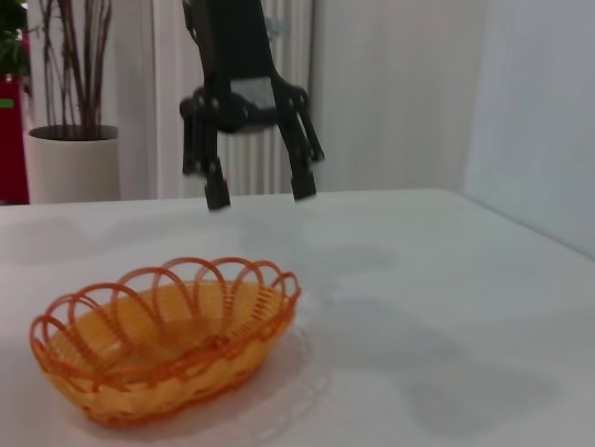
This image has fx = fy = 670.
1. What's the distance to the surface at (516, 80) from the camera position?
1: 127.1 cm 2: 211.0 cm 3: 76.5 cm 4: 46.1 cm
3: 76.5 cm
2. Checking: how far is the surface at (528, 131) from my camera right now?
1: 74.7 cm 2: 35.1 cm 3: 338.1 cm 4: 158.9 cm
1: 74.7 cm
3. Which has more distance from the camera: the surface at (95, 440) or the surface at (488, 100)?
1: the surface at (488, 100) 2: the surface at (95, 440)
1: the surface at (488, 100)
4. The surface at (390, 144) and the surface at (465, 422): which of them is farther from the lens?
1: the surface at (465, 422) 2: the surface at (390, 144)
2: the surface at (390, 144)
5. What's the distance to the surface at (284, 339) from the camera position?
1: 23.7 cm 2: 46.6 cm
2: 46.6 cm
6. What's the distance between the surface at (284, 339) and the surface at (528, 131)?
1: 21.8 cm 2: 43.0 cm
2: 43.0 cm
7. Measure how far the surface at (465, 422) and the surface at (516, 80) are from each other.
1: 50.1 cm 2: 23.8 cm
1: 50.1 cm
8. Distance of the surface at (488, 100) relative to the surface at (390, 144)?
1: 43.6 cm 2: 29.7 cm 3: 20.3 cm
1: 43.6 cm
